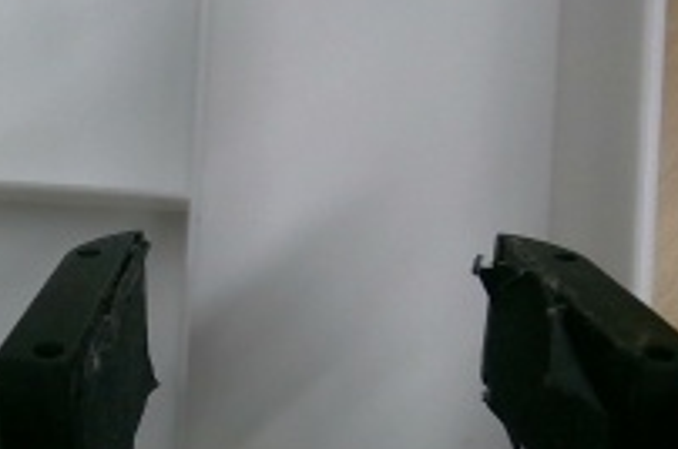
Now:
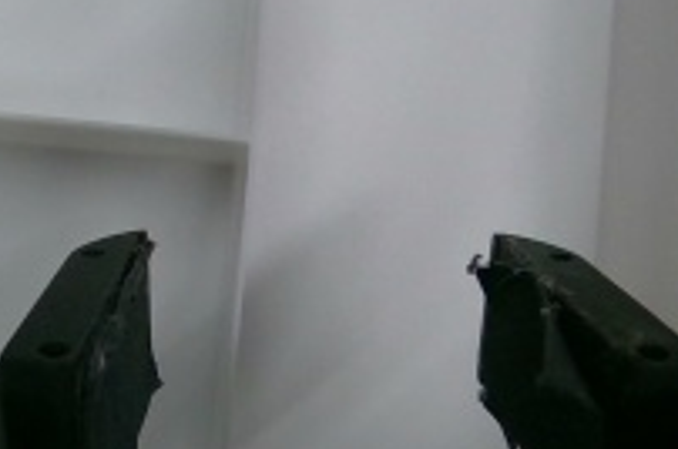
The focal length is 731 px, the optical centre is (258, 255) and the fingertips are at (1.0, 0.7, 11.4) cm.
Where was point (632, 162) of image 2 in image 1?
[577, 192]
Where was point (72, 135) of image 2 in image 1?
[24, 191]
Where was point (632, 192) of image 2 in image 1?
[577, 221]
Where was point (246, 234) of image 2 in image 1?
[194, 275]
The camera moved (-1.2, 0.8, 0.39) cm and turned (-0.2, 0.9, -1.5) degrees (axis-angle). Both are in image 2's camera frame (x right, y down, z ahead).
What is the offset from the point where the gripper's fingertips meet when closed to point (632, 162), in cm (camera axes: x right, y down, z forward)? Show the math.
In image 1: (577, 192)
Lens distortion: small
Corrected for the turn = (577, 192) rotated by (0.2, -0.9, 1.5) degrees = (565, 198)
Shift in x = 565 − 632 = -67 px
Pixels from centre = 565 − 258 = 307 px
Depth = (focal length × move right − pixels from centre × move ahead) ÷ shift = (731 × (-1.2) − 307 × 0.39) ÷ (-67) = (-877.2 − 119.73) ÷ (-67) = -996.93 ÷ (-67) = 14.9 cm
Right of the camera = (x − centre x) × depth ÷ focal length = (632 − 258) × 14.9 ÷ 731 = 7.6 cm
Down from the camera = (y − centre y) × depth ÷ focal length = (162 − 255) × 14.9 ÷ 731 = -1.9 cm
From the fingertips = (right, down, depth) − fingertips = (7.6, -1.9, 14.9) − (1.0, 0.7, 11.4) = (6.6, -2.6, 3.5) cm
Between the fingers? no
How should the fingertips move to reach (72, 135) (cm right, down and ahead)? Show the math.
In image 1: (24, 191)
Lens distortion: small
Corrected for the turn = (24, 191) rotated by (0.2, -0.9, 1.5) degrees = (13, 182)
Shift in x = 13 − 72 = -59 px
Pixels from centre = 13 − 258 = -245 px
Depth = (focal length × move right − pixels from centre × move ahead) ÷ shift = (731 × (-1.2) − (-245) × 0.39) ÷ (-59) = (-877.2 − (-95.55)) ÷ (-59) = -781.65 ÷ (-59) = 13.2 cm
Right of the camera = (x − centre x) × depth ÷ focal length = (72 − 258) × 13.2 ÷ 731 = -3.4 cm
Down from the camera = (y − centre y) × depth ÷ focal length = (135 − 255) × 13.2 ÷ 731 = -2.2 cm
From the fingertips = (right, down, depth) − fingertips = (-3.4, -2.2, 13.2) − (1.0, 0.7, 11.4) = (-4.4, -2.9, 1.8) cm
Between the fingers? no
